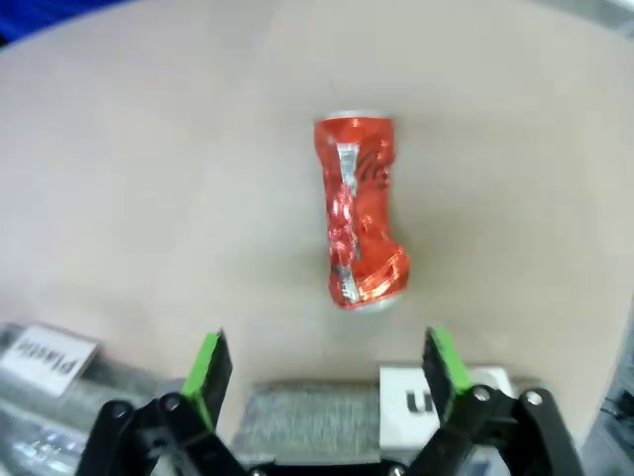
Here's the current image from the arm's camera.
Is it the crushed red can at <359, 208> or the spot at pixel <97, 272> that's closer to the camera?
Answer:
The crushed red can at <359, 208>
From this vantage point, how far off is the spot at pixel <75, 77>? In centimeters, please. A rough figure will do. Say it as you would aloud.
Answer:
Twenty-seven centimetres
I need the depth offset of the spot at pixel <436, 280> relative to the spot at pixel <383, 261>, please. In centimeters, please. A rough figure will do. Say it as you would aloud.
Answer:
Four centimetres
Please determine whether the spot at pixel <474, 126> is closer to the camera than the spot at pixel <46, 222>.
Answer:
Yes
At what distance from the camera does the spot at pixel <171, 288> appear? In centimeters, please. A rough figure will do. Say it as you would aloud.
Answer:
Twenty-nine centimetres
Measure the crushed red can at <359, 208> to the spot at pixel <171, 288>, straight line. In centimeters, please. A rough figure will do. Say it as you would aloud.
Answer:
Eighteen centimetres
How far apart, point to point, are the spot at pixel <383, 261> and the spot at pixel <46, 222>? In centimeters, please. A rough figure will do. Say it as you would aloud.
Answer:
Thirty-three centimetres
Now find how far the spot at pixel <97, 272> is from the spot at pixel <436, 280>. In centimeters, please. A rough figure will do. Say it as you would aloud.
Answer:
Thirty centimetres
